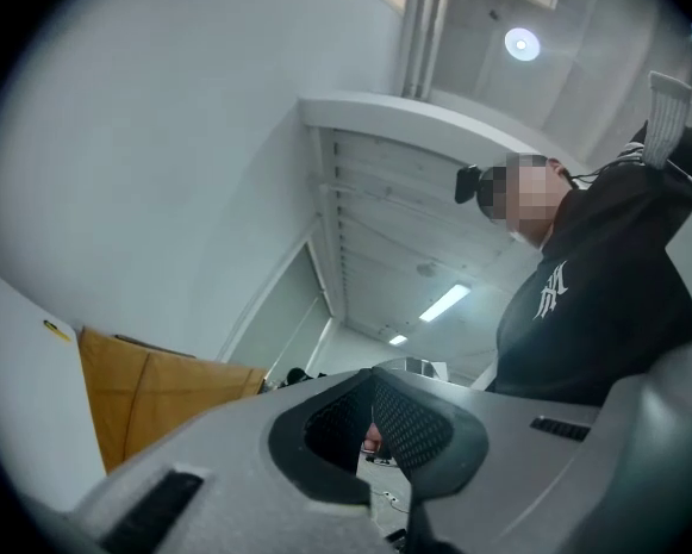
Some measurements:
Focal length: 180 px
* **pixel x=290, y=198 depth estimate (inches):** 55.9
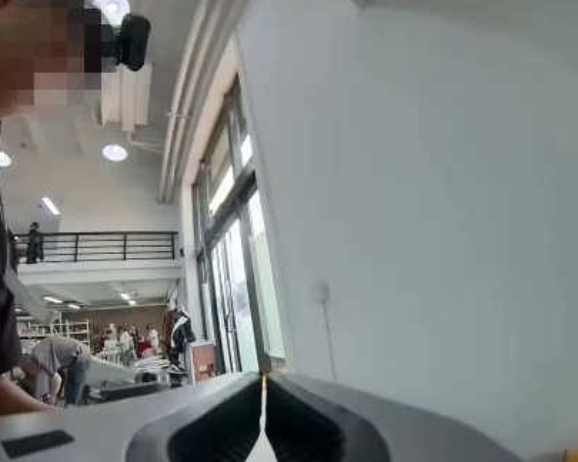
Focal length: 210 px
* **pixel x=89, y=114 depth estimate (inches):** 141.4
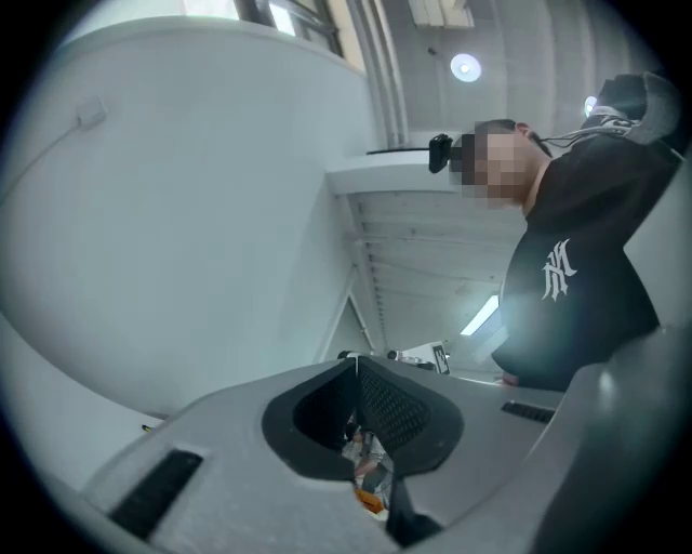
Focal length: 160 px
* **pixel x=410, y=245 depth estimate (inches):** 69.5
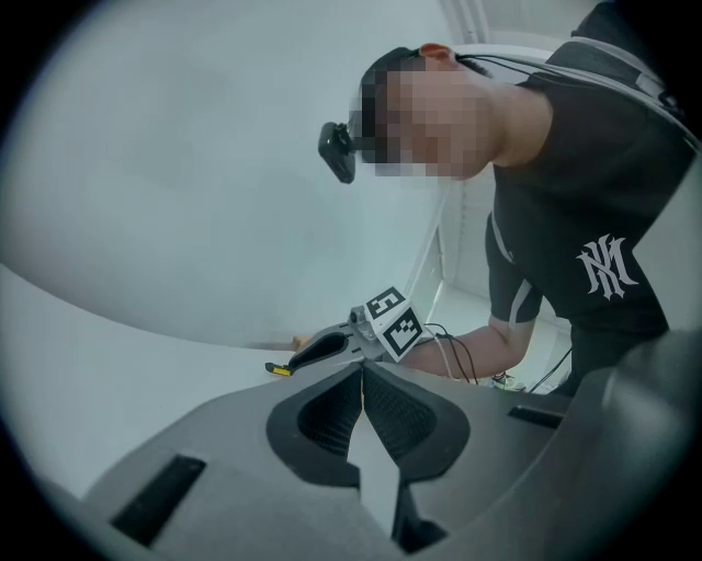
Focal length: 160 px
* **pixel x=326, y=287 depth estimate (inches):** 23.5
